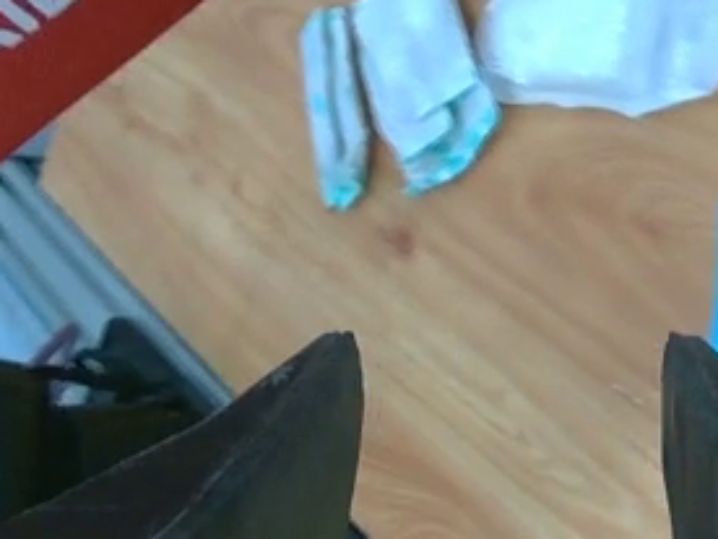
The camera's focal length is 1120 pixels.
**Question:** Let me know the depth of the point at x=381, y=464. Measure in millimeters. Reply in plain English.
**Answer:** Measured from the camera, the point at x=381, y=464 is 468 mm away.

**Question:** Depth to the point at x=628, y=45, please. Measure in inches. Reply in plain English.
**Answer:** From the lens, the point at x=628, y=45 is about 14.2 in away.

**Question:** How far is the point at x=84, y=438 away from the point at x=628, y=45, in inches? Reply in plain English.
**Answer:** The point at x=84, y=438 and the point at x=628, y=45 are 12.0 in apart.

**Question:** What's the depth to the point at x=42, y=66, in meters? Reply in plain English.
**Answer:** The camera sees the point at x=42, y=66 at a depth of 0.228 m.

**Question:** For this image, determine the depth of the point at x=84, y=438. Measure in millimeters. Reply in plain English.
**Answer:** Relative to the camera, the point at x=84, y=438 sits at a depth of 526 mm.

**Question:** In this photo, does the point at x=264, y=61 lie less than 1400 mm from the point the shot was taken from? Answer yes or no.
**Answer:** yes

